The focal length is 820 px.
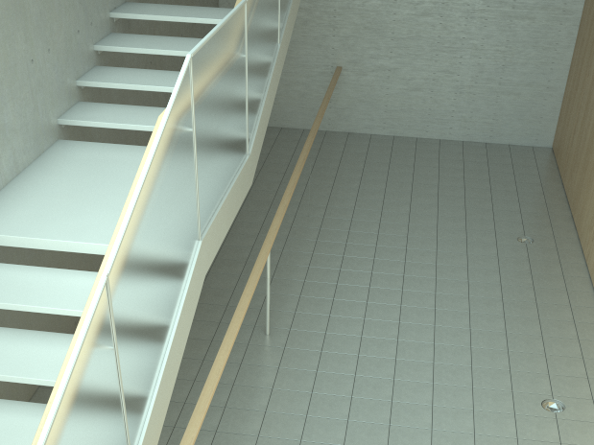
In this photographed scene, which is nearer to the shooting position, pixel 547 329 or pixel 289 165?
pixel 547 329

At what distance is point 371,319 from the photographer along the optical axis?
7.61m

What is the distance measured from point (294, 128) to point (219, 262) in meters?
4.45

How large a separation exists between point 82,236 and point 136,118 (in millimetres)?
1897

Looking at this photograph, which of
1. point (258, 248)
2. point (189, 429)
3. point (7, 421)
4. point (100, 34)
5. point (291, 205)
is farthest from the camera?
point (291, 205)

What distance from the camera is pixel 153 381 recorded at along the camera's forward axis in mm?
4180

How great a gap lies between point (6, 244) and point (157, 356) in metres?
1.55

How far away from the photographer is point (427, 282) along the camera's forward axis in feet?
27.4

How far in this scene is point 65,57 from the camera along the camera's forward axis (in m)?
7.02

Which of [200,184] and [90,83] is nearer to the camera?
[200,184]

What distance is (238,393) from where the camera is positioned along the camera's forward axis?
6.44m

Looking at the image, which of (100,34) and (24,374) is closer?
(24,374)

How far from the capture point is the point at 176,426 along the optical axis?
6013 mm

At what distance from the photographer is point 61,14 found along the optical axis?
6949mm

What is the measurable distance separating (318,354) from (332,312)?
77cm

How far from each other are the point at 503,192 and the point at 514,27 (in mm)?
2365

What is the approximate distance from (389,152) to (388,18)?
65.2 inches

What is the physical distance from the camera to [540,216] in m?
9.99

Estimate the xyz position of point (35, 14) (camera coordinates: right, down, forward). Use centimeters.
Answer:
(-185, -139, 647)

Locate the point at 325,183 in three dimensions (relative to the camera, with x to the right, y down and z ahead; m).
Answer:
(0.36, -0.44, 10.74)

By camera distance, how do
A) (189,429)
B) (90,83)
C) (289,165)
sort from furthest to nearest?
(289,165)
(90,83)
(189,429)

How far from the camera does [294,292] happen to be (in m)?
8.08

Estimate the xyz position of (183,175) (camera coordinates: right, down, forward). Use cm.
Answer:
(-61, -23, 464)
